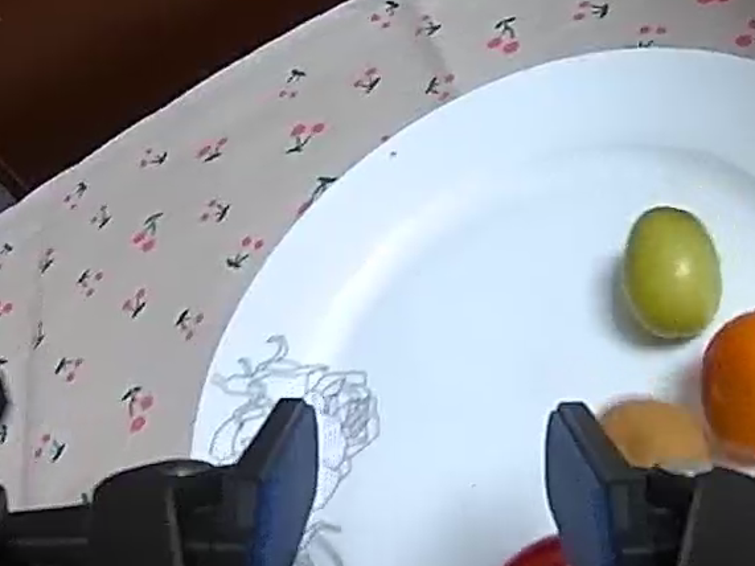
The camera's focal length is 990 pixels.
If the image were rotated a full 360 degrees, which side would the green fruit at (668, 266) be on, right or left? -> Right
If this photo were cut into a left photo and a right photo, which one, left or right, would the green fruit at (668, 266) mostly be missing from? -> Left
